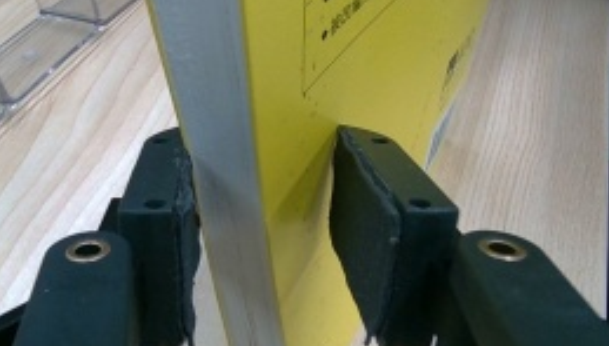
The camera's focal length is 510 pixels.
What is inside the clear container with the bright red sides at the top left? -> The container at the top left doesn't have red sides; it is clear and colourless, and it looks empty.
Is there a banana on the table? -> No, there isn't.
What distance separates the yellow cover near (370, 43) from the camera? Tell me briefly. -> Looks like 11.0 centimeters.
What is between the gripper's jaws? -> A yellow book-like object with a grey edge
